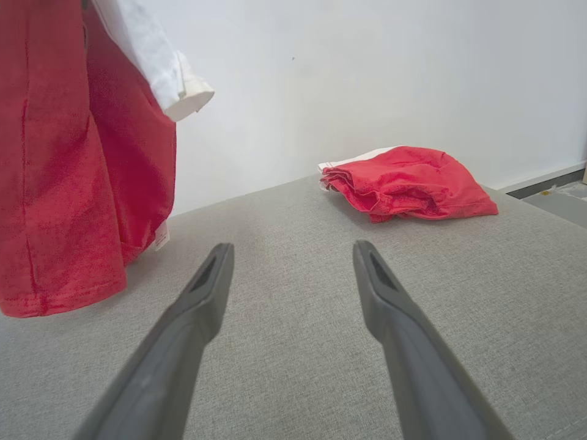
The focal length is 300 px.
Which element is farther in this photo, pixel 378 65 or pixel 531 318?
pixel 378 65

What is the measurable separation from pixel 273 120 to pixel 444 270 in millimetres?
537

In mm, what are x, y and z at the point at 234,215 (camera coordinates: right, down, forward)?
(-82, -6, 418)

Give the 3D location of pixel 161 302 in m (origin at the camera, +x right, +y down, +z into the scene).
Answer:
(-0.125, 0.078, 0.278)

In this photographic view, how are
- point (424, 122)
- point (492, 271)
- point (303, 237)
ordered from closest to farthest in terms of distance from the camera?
point (492, 271) < point (303, 237) < point (424, 122)

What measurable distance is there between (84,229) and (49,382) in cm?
12.5

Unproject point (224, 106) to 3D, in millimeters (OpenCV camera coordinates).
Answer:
(-146, -241, 654)

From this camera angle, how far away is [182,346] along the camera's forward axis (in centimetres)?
6.7

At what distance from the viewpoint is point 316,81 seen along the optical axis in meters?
0.666

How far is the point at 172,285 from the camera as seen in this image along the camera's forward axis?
0.298 m

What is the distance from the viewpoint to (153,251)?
0.365m

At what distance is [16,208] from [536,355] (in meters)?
0.390

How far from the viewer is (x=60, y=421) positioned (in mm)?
196

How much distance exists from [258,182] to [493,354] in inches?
24.11

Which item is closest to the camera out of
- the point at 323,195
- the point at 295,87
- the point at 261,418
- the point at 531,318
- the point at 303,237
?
the point at 261,418

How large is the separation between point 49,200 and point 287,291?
21.0 centimetres

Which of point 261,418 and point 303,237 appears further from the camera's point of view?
point 303,237

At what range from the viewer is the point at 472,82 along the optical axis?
2.370ft

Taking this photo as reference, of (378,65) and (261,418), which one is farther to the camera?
(378,65)

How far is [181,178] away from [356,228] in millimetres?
495

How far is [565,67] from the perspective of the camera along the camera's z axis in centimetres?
74.1

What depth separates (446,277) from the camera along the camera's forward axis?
0.796 ft

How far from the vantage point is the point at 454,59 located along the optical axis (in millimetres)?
694
